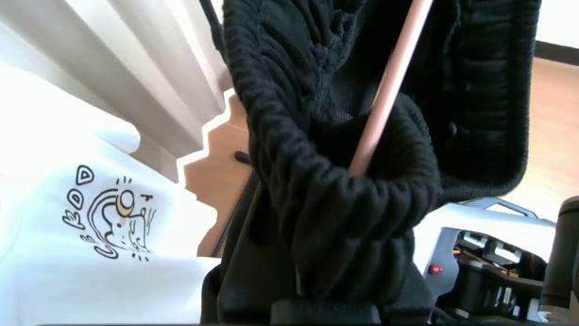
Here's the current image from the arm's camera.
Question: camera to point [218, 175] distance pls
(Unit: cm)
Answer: 139.2cm

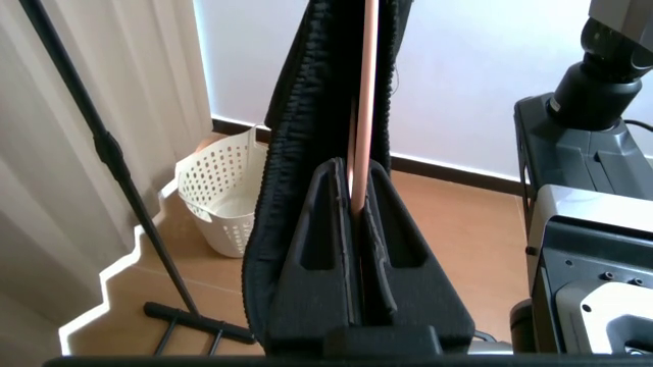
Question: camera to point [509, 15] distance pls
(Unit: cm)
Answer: 115.1cm

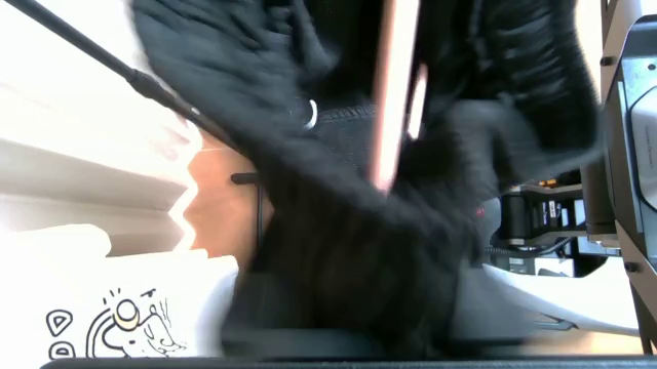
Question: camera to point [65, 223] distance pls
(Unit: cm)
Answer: 80.3cm

